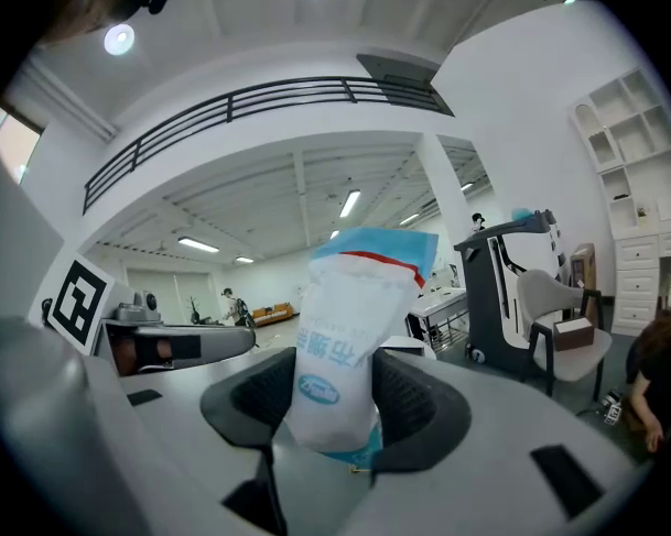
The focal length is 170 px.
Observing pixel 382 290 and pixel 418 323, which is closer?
pixel 382 290

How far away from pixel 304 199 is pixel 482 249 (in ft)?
9.428

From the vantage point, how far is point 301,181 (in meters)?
2.431

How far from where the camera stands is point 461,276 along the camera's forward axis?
5.803 ft

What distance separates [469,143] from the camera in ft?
6.033

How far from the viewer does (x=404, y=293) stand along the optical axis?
88 millimetres

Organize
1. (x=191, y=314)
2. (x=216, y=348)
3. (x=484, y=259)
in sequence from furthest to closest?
(x=191, y=314) → (x=484, y=259) → (x=216, y=348)

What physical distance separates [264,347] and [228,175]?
167.61 inches

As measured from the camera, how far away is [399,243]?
97 mm

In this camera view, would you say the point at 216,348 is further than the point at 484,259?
No

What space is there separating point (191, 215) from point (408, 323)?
13.244ft

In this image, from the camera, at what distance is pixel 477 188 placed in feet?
13.021

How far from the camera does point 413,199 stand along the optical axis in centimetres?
505.5

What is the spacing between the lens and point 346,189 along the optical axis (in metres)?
3.500

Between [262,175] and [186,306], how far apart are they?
4.734 meters

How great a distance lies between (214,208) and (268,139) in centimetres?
195.4

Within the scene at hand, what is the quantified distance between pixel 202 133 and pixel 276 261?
18.400 ft

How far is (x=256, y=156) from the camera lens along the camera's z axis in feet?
5.047

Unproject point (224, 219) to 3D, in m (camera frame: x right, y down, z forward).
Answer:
(-2.370, -1.035, 3.108)

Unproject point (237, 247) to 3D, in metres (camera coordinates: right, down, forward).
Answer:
(-3.100, -0.662, 4.829)

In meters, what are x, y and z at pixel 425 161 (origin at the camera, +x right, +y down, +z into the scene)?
(1.177, -1.389, 1.810)

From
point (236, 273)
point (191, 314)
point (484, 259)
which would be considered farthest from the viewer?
point (236, 273)

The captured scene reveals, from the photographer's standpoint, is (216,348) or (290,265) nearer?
(216,348)
